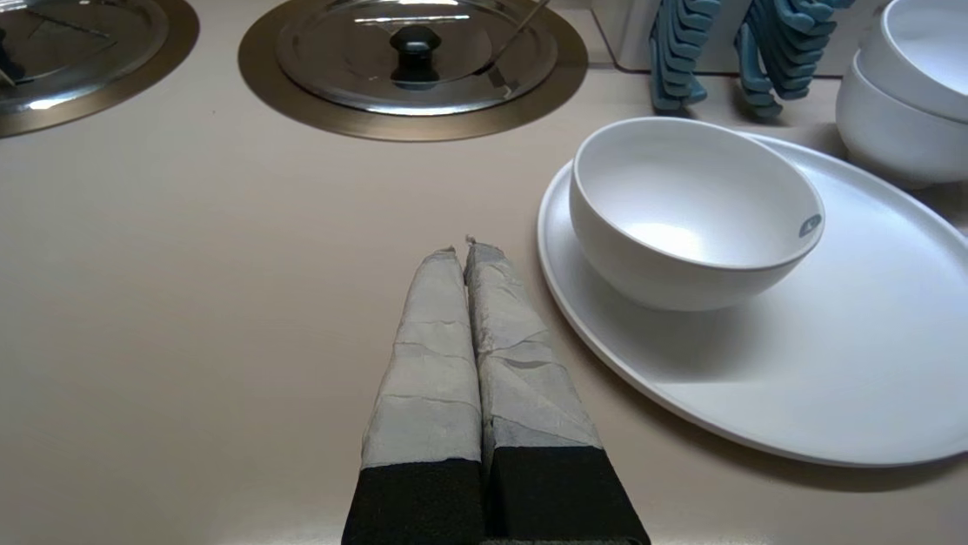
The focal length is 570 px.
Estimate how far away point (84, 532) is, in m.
0.23
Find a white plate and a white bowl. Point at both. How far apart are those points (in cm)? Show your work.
White plate: pixel (856, 360), depth ≈ 28.8 cm
White bowl: pixel (690, 204), depth ≈ 32.3 cm
Offset in the image plane ≈ 10.9 cm
Depth offset = 32.3 - 28.8 = 3.5 cm
Straight-line distance = sqrt(offset in the image plane^2 + depth offset^2) = sqrt(10.9^2 + 3.5^2) = 11.4 cm
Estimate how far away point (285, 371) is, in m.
0.29
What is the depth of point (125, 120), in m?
0.43
